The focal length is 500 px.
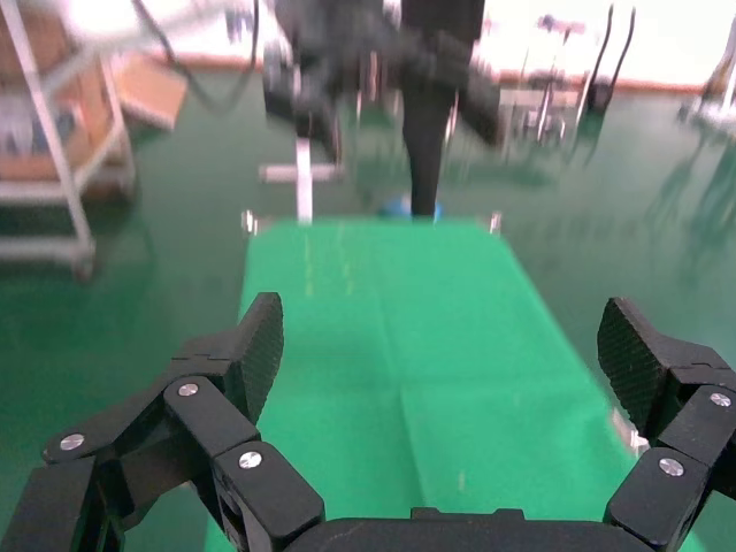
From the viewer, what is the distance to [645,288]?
6.325 feet

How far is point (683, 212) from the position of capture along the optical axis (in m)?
2.373

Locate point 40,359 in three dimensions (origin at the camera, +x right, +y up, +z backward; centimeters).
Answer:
(-95.0, -24.4, -154.1)

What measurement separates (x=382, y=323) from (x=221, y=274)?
1128mm

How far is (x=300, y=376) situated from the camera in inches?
31.62

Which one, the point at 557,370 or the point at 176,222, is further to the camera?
the point at 176,222

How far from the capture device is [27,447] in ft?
4.282

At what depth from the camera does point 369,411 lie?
29.08 inches

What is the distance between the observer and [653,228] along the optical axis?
226.9cm

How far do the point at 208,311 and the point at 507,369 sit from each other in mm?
1192

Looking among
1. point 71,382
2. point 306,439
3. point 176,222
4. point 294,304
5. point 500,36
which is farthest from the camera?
point 500,36

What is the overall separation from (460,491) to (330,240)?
63.8cm

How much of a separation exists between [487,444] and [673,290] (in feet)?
5.384

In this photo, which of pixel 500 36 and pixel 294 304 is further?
pixel 500 36

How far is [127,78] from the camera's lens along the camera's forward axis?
8.239 ft

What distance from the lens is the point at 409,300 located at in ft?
3.074

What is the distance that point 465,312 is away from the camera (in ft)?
2.954

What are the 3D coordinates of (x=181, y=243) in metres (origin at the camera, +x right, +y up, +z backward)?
(-0.721, 0.127, -2.019)

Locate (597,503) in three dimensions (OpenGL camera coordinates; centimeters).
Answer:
(28.6, -28.4, -59.6)

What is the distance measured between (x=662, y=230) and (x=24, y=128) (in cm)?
259.4

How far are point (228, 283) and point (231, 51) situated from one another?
2.329 metres

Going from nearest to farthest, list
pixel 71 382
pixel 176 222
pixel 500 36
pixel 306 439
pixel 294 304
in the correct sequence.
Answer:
pixel 306 439
pixel 294 304
pixel 71 382
pixel 176 222
pixel 500 36

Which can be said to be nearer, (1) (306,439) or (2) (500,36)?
(1) (306,439)
